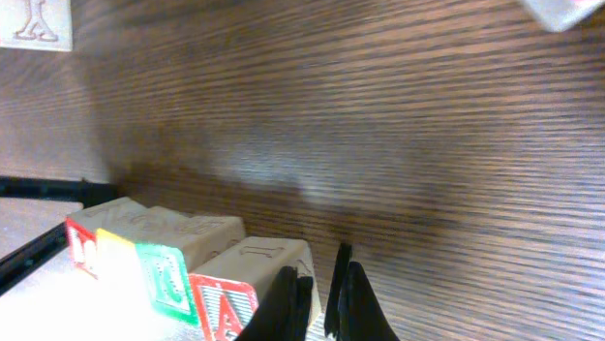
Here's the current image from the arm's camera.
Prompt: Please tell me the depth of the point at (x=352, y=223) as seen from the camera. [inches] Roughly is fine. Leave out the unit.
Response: 4

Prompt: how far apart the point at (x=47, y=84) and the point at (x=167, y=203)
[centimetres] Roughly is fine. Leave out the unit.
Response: 12

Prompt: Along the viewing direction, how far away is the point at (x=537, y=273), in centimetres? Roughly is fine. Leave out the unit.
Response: 8

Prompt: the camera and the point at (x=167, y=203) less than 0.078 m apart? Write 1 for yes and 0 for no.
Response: 0

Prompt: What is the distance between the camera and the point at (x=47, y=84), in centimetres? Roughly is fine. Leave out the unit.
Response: 20

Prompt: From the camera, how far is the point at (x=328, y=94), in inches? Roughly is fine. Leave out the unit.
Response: 4

